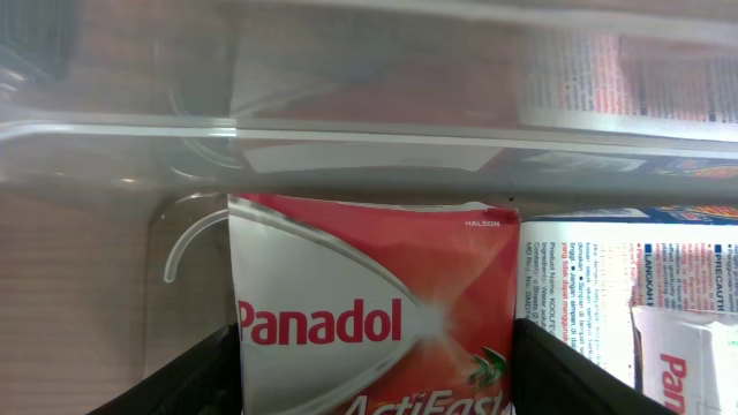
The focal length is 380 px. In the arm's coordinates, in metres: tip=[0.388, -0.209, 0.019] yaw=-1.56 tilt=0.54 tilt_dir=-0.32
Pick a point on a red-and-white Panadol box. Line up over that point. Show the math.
Red-and-white Panadol box: at (375, 283)
Where the gripper would land: (367, 341)
Offset right in the image ≈ -0.001 m
Offset up in the image ≈ 0.017 m
Image right, in the arm's axes = (cos(yaw), sin(yaw)) = (cos(-1.56), sin(-1.56)) = (0.011, -1.000)
Image up, in the arm's axes = (-sin(yaw), cos(yaw)) = (1.000, 0.011)
Move = offset right * image right + offset up * image up = -0.001 * (0.011, -1.000) + 0.017 * (1.000, 0.011) = (0.017, 0.001) m
Target = tip + move = (0.388, -0.209) + (0.017, 0.001) = (0.405, -0.208) m
Length of the move = sqrt(0.017^2 + 0.001^2) = 0.017 m
Lined up already (within 0.02 m)? 0.017 < 0.02, so yes
